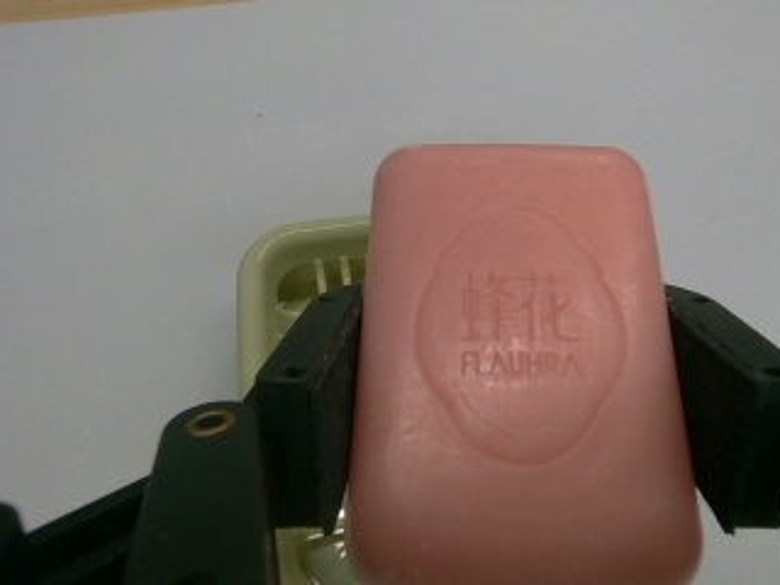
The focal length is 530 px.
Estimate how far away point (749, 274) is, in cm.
22.5
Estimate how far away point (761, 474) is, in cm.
6.7
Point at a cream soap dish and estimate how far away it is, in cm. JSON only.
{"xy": [288, 276], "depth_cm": 18.2}
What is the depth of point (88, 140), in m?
0.229
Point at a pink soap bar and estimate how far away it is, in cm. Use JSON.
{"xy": [520, 366], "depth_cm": 7.1}
